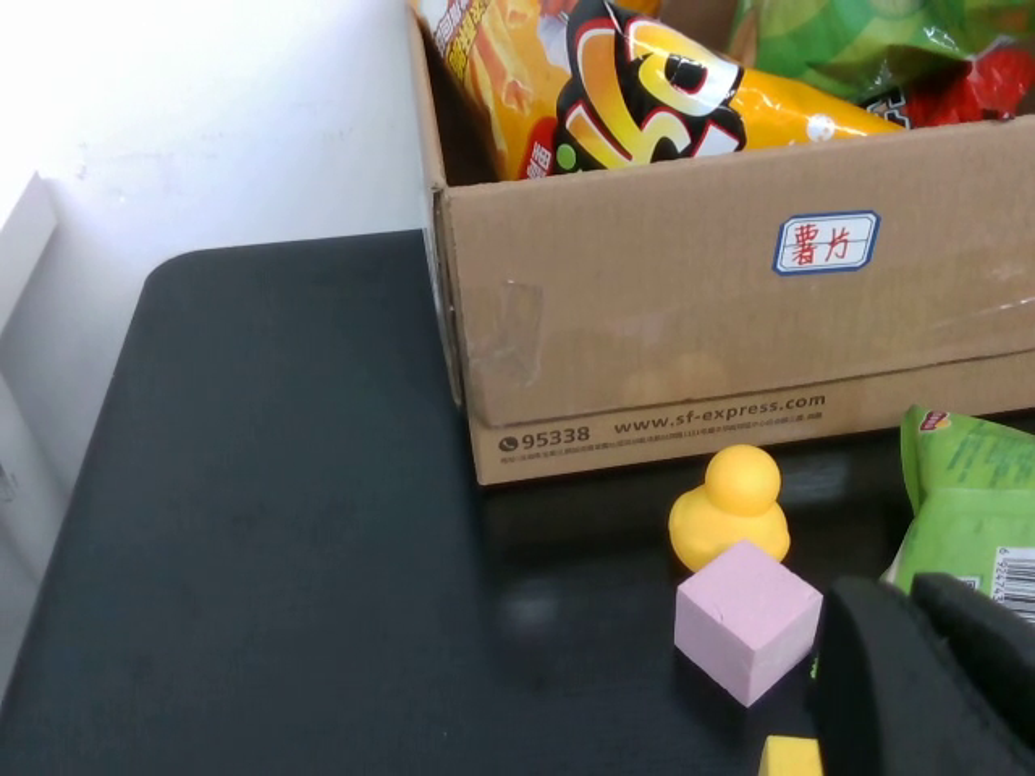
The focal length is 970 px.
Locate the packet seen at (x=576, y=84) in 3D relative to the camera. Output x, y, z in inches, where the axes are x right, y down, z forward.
(0.9, -4.7, 14.4)
